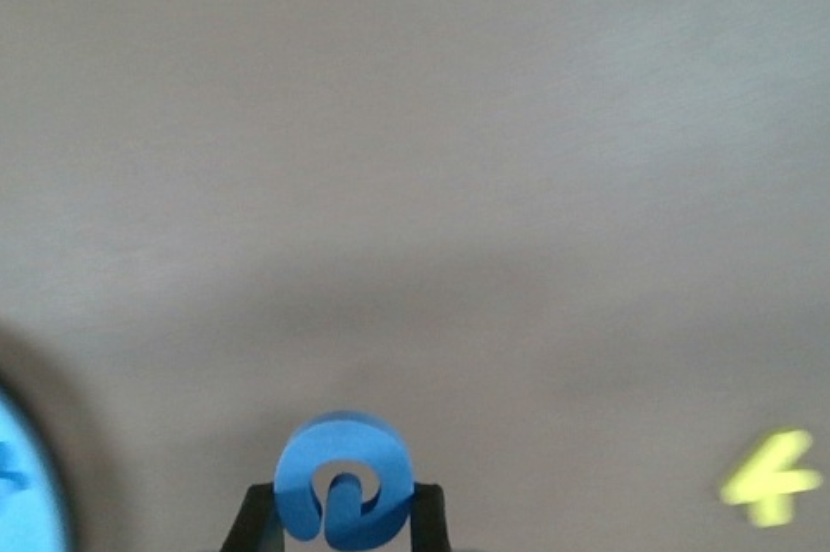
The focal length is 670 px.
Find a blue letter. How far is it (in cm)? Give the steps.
Position in the image: (342, 485)
Edge pixels: (275, 483), (415, 483)
Size in pixels = 415 - 275 = 140 px
Physical size ≈ 3.1 cm
Distance from the camera = focal length * physical size / size in pixels = 670 * 3.1 / 140 = 14.8 cm
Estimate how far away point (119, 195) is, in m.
0.281
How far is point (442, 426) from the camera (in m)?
0.270
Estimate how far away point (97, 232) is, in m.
0.285
